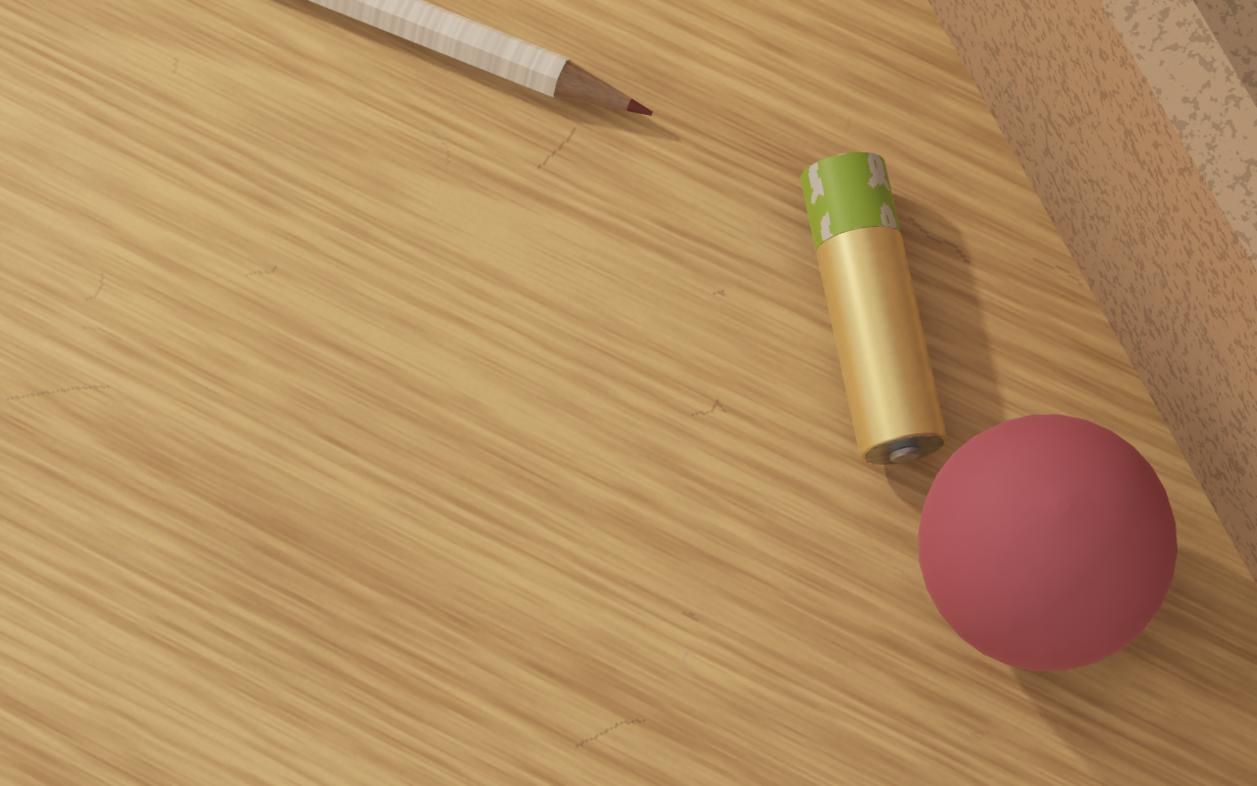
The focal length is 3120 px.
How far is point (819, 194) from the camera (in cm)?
51.2
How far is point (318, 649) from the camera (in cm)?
50.0
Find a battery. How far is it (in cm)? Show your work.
Location: (873, 308)
Endpoints: (838, 154), (906, 461)
Size in pixels = sqrt((906 - 838)^2 + (461 - 154)^2) = 314 px
Real size: about 5.2 cm
Depth = focal length * real size / size in pixels = 3120 * 5.2 / 314 = 51.7 cm
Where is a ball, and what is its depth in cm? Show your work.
Location: (1047, 542)
Endpoints: (918, 542), (1176, 542)
Size in pixels = 1176 - 918 = 258 px
Real size: about 3.9 cm
Depth = focal length * real size / size in pixels = 3120 * 3.9 / 258 = 47.2 cm
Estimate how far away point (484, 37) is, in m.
0.527
